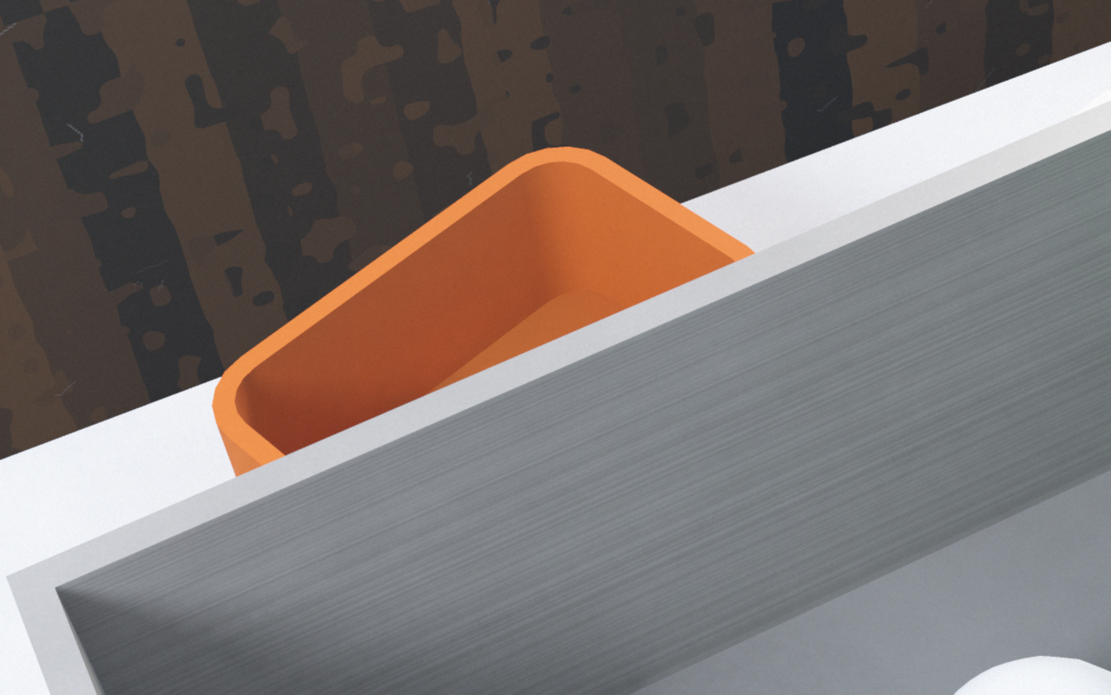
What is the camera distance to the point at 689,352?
0.503 m

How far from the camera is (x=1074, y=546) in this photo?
23.04 inches

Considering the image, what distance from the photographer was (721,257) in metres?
0.604

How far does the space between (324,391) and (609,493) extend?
124mm

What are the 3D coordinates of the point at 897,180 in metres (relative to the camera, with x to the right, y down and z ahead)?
(0.099, -0.048, 0.689)

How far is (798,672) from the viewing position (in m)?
0.571

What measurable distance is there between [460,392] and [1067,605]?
0.573 feet

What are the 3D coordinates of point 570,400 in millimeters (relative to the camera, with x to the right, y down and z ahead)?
(3, 11, 497)

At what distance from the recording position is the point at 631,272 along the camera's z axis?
648 millimetres

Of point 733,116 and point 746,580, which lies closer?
point 746,580

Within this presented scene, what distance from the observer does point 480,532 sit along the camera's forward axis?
1.679ft

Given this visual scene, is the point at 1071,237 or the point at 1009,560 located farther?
the point at 1009,560

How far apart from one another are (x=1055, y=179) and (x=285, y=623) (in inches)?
7.55

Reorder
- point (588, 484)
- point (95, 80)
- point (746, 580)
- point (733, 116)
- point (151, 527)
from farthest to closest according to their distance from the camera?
point (733, 116)
point (95, 80)
point (746, 580)
point (588, 484)
point (151, 527)

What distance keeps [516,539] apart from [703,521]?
0.049 m

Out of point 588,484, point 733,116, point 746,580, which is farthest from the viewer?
point 733,116

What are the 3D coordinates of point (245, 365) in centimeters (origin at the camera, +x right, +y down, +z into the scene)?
(-7.8, 0.4, 59.8)

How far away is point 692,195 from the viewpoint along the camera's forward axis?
3.266 feet

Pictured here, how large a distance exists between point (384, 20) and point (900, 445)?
0.380 metres

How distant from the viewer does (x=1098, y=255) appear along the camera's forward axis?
542 millimetres

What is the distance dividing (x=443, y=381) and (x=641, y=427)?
0.490 feet

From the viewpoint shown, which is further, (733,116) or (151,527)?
(733,116)

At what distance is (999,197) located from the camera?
1.685 feet
